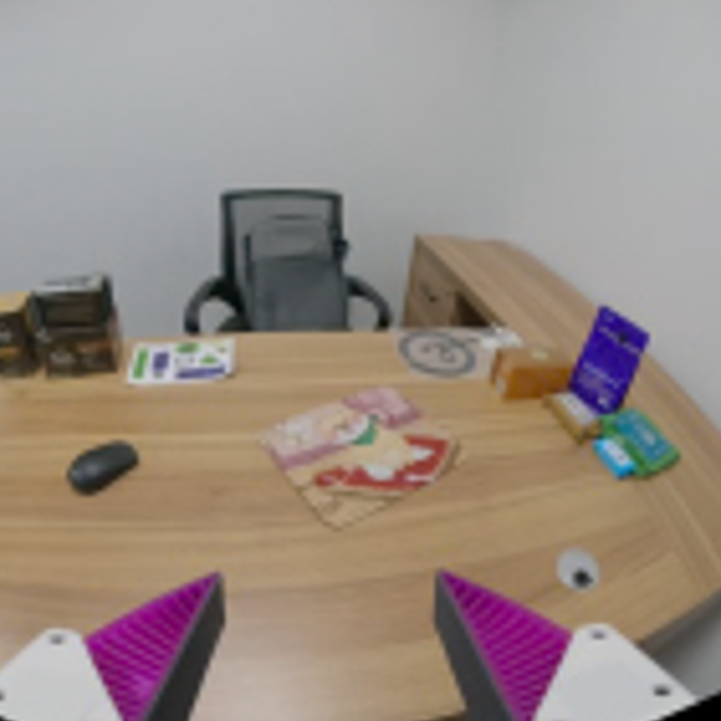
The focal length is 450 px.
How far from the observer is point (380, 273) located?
2075 mm

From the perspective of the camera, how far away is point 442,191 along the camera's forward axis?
191.9cm

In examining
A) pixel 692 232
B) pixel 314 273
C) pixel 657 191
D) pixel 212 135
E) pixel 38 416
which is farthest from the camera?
pixel 212 135

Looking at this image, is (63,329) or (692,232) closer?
(63,329)

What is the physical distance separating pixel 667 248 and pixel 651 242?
0.206 ft

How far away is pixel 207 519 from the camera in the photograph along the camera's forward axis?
503 millimetres

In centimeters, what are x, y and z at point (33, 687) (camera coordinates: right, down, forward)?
(-7.1, 6.9, 5.6)

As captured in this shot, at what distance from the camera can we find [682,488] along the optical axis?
2.120 ft

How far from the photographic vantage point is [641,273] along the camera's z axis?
1.139 m

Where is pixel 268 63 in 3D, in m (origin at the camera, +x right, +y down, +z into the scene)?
(-0.338, -1.203, 1.467)

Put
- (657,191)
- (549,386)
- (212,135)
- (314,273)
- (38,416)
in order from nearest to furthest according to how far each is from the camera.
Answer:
(38,416) → (549,386) → (657,191) → (314,273) → (212,135)

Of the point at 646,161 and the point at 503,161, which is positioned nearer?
the point at 646,161

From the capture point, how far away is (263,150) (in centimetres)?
166.9

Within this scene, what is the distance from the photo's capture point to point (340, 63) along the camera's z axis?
1528 mm

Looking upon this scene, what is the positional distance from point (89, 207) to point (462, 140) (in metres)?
1.645

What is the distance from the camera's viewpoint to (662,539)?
545 millimetres

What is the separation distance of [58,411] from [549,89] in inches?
72.83

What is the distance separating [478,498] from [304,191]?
1.253 meters

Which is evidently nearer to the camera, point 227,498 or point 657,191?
point 227,498

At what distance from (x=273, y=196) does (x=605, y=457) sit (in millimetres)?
1292

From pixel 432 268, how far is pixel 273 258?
538 millimetres

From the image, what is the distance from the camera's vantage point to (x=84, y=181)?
1.515m

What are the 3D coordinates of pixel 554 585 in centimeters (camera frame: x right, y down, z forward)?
(25.2, 27.4, 47.4)
